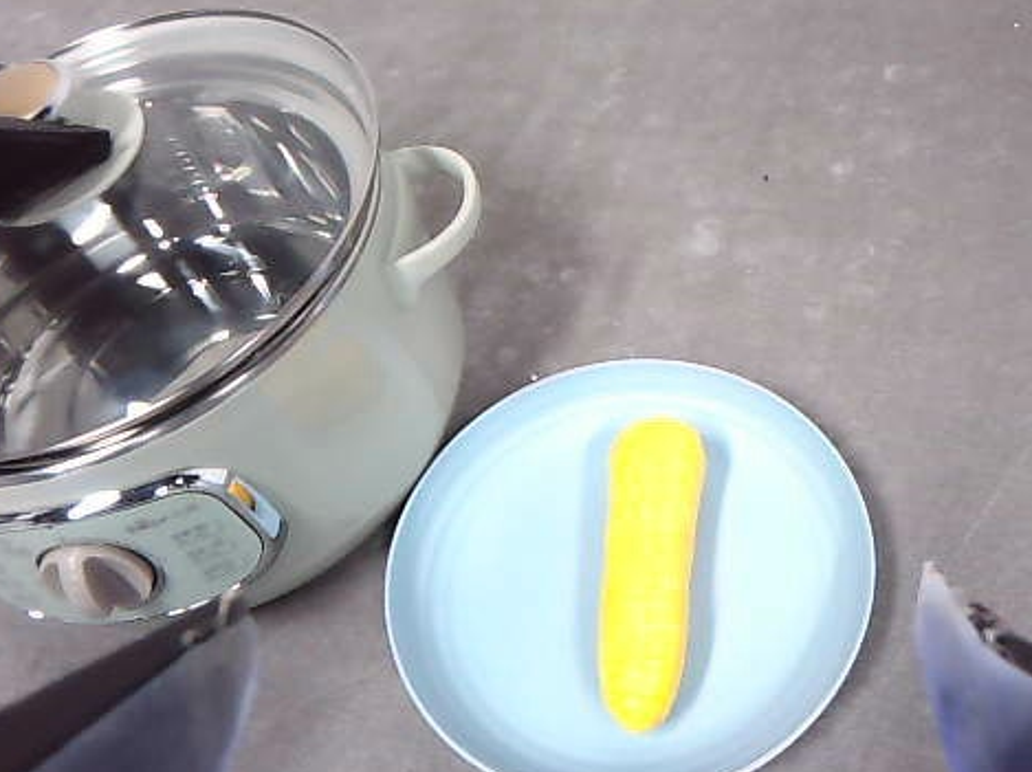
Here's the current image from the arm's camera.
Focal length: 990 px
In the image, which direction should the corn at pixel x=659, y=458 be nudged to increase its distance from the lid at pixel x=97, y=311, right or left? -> Right
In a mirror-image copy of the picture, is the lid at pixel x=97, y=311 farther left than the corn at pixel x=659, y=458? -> No
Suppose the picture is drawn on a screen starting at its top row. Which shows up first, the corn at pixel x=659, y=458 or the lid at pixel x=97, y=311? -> The lid
